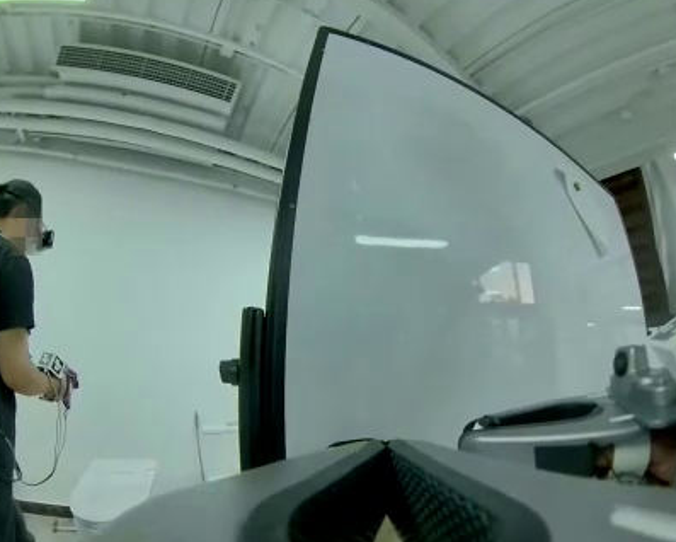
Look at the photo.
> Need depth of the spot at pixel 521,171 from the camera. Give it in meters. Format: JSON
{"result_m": 0.457}
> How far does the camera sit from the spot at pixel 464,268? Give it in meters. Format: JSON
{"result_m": 0.323}
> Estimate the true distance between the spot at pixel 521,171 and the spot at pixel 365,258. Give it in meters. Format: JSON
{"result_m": 0.445}
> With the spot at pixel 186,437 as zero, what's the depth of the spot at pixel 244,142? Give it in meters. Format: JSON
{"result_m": 0.637}
